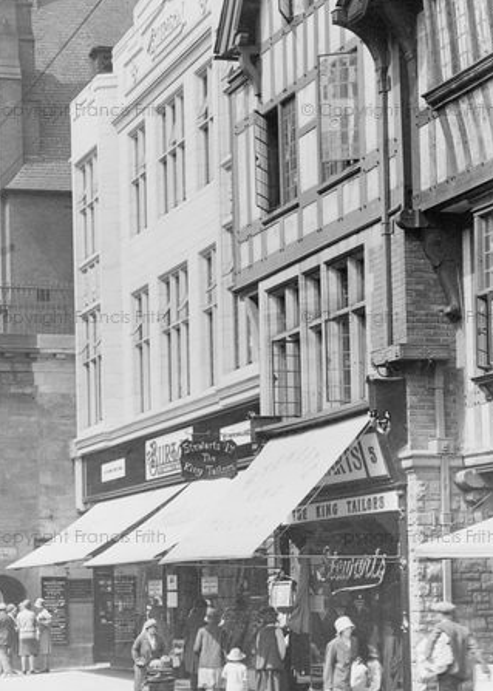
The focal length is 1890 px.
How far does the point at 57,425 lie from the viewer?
45.7 meters

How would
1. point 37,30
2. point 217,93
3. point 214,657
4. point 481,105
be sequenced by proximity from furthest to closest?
point 37,30
point 217,93
point 214,657
point 481,105

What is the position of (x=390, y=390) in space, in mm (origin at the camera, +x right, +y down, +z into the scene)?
(1722, 537, 22662)

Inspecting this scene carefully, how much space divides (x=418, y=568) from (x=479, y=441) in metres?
1.64

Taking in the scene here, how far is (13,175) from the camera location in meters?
50.0

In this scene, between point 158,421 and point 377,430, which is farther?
point 158,421

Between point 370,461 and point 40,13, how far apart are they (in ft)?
115

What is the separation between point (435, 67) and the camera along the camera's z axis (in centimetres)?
2206

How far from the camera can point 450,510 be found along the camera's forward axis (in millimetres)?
22025

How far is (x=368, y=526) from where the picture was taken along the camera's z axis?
24.2m

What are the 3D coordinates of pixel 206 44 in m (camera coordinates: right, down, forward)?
(-0.70, -5.24, 32.83)

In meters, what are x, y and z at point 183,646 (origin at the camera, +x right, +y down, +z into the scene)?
(-1.10, 5.21, 32.77)

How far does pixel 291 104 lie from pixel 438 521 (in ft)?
24.0

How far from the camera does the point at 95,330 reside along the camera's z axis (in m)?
40.2

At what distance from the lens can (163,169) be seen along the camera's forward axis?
36.0 m

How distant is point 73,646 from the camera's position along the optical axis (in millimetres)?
42023

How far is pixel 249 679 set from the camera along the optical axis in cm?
2944

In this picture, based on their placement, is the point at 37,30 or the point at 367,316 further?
the point at 37,30

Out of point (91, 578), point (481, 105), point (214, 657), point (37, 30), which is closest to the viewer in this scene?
point (481, 105)

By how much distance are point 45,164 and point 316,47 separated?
2551 cm

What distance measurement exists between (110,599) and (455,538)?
19041mm

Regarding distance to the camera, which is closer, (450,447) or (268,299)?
(450,447)

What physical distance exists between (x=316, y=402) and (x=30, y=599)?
20336 millimetres
